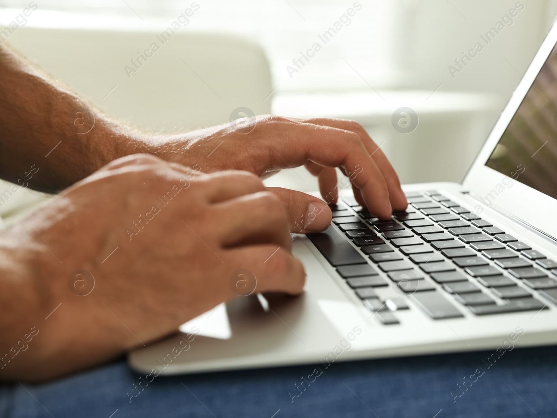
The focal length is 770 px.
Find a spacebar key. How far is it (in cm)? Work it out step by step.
Position in the image: (336, 247)
Endpoints: (308, 233), (365, 262)
Span in pixels = √((365 − 308)² + (262 − 233)²) = 64 px
True span ≈ 3.5 cm
Distance = focal length × true span / span in pixels = 770 × 3.5 / 64 = 42.1 cm
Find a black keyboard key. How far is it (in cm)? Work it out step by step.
Position in the image: (508, 307)
Endpoints: (468, 309), (544, 304)
Span in pixels = √((544 − 468)² + (309 − 304)²) = 76 px
True span ≈ 3.3 cm
Distance = focal length × true span / span in pixels = 770 × 3.3 / 76 = 33.4 cm
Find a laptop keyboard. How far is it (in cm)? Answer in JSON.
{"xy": [444, 263], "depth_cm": 38.4}
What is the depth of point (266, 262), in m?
0.33
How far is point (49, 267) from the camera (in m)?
0.31
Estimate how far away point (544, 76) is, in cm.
50.9
